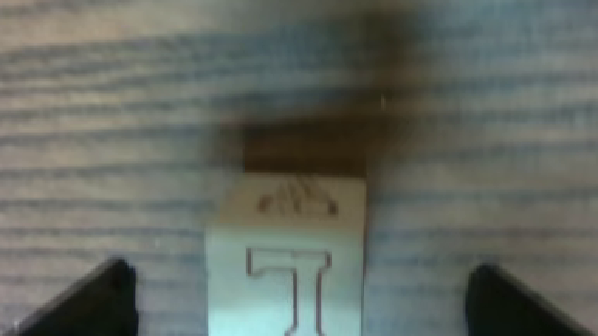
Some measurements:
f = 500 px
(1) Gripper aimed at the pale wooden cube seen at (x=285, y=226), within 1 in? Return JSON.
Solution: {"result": true}
